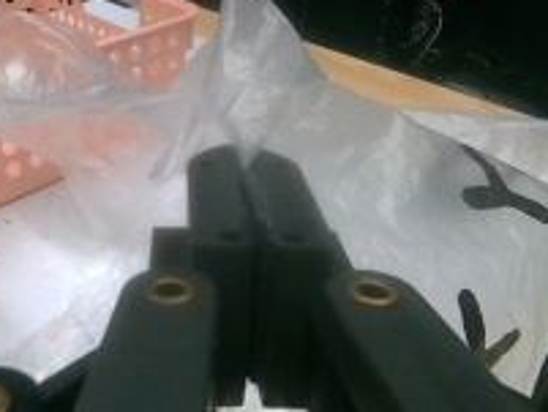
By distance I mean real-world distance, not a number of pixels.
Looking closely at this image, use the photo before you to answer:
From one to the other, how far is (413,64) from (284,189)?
1.890 m

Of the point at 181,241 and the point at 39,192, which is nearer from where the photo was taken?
the point at 181,241

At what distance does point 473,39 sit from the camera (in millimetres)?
1949

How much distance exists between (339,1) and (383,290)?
1.628m

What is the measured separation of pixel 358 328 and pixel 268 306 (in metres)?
0.017

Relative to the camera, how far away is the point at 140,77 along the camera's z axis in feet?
1.192

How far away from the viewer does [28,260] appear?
29.5cm

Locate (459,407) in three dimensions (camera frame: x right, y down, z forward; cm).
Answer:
(1.7, 1.8, 5.8)

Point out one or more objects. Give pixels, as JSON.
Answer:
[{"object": "peak", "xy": [233, 28]}]

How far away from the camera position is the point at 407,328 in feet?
0.227

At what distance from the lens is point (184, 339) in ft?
0.211

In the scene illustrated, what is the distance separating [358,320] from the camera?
0.070 metres

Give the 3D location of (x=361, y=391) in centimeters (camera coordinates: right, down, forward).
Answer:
(0.9, 2.0, 6.5)

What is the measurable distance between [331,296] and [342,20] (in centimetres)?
165.5

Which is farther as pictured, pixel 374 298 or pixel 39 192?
pixel 39 192

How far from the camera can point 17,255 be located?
0.296 m

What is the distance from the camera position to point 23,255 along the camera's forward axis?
0.297 m
